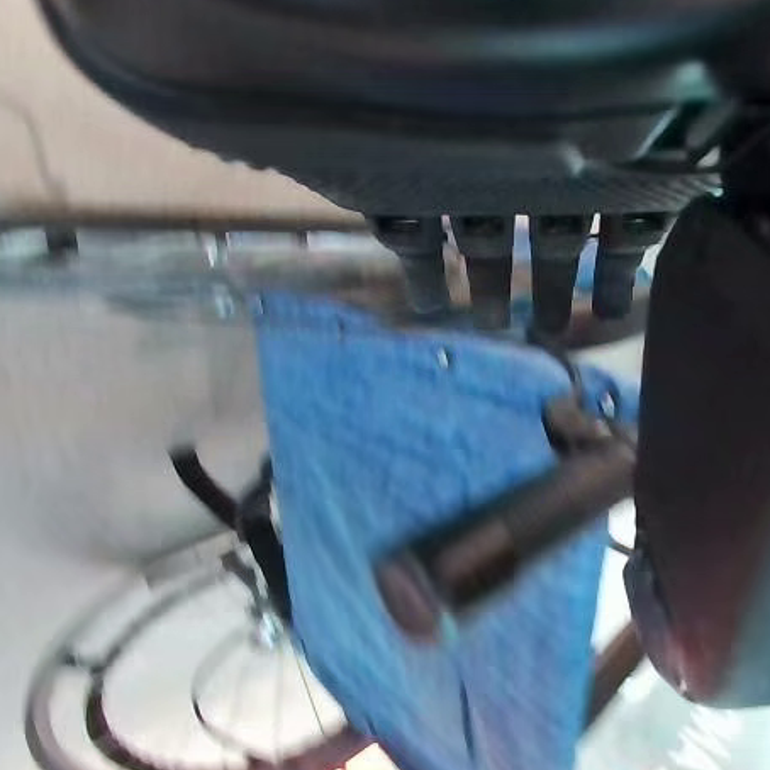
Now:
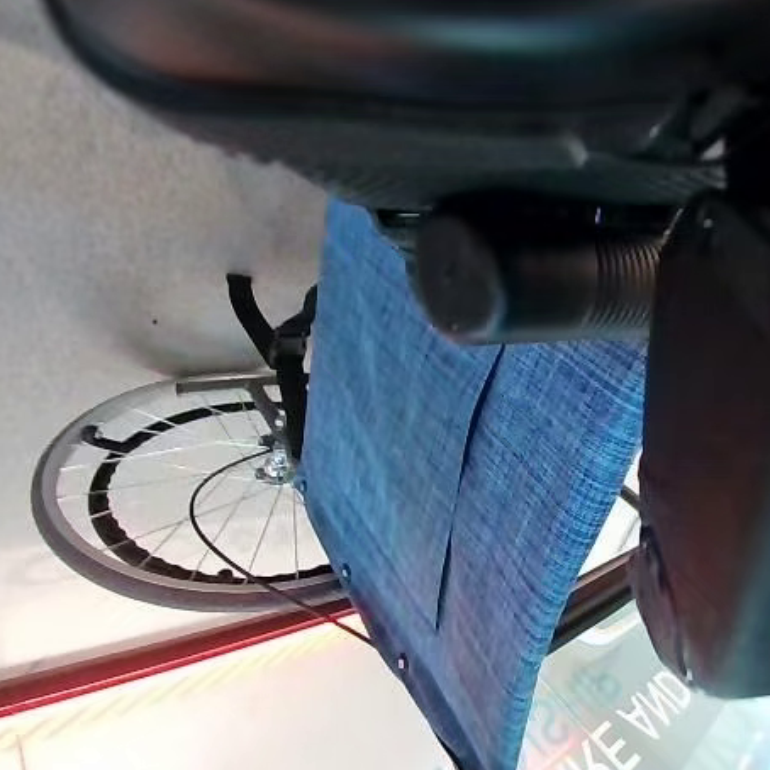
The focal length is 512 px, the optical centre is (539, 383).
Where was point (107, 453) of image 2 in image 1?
[89, 671]
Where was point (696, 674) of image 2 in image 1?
on the gripper
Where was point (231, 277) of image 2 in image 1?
[176, 455]
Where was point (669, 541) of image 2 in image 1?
on the gripper
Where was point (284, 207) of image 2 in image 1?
[213, 374]
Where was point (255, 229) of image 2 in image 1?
[189, 403]
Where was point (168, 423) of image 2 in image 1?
[144, 619]
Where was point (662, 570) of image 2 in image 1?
on the gripper
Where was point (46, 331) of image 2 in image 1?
[0, 568]
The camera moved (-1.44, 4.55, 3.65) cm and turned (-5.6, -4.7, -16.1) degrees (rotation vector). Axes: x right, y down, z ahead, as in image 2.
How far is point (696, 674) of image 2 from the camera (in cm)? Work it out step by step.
Match in image 1: it moves with the camera, so can't triangulate
Depth by eye: about 6.8 cm
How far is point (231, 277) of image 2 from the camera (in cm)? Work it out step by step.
Match in image 1: (176, 455)
Lens distortion: small
Without the rotation = (176, 455) rotated by (5.6, 4.7, 16.1) degrees = (237, 311)
Shift in y = 311 - 277 = 34 px
Pixels from centre = 311 - 383 = -72 px
Depth = (focal length * move down - pixels from centre * move ahead) / shift = (512 * 4.55 - (-72) * 3.65) / 34 = (2329.6 - (-262.8)) / 34 = 2592.4 / 34 = 76.2 cm
